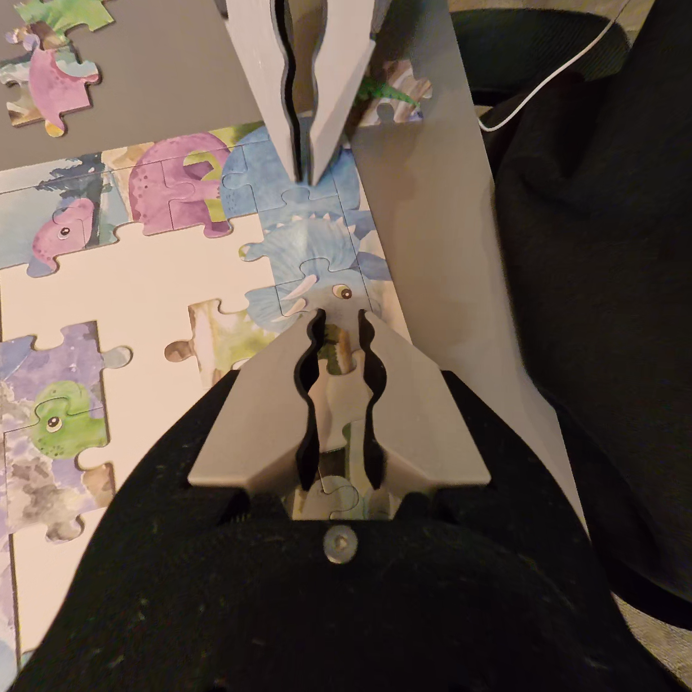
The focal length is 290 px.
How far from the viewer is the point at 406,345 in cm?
10.9

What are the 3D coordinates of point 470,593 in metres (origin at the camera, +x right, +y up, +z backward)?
(0.019, -0.038, -0.045)

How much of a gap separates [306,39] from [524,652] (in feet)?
0.944

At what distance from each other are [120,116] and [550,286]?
26.0 cm

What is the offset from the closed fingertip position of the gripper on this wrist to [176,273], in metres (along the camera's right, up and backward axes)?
(-0.091, 0.025, -0.004)

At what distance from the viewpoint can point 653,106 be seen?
0.358ft

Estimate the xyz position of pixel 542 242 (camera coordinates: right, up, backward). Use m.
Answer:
(0.096, 0.050, -0.141)

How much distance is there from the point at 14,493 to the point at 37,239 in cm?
12.9

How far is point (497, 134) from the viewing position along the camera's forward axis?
18.5 cm

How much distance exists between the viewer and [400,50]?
0.190 meters

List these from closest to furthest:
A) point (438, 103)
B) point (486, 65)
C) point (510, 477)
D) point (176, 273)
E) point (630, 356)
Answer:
point (510, 477) < point (630, 356) < point (176, 273) < point (438, 103) < point (486, 65)

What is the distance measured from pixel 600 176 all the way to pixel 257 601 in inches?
7.17

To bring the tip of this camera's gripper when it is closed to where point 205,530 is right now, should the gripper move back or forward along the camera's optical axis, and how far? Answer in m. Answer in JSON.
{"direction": "back", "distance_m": 0.097}

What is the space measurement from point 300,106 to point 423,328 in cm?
15.7

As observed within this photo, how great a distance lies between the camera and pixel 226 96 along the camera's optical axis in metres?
0.179

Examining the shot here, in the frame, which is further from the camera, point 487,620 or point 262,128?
point 262,128

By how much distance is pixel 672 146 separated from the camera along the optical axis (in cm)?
10.7

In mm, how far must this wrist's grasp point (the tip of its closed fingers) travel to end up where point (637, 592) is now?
252

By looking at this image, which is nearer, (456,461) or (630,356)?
(456,461)

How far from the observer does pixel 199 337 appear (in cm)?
15.0

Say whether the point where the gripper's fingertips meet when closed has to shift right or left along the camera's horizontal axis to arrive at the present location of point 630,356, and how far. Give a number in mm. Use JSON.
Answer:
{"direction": "right", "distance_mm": 112}

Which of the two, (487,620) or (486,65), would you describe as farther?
(486,65)

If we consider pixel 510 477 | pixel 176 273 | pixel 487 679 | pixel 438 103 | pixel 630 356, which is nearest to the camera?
pixel 487 679

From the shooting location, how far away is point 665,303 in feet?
0.356

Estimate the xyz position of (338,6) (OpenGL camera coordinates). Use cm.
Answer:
(-0.3, 13.2, -11.3)

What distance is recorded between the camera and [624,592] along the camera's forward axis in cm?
18.4

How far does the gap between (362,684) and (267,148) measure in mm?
216
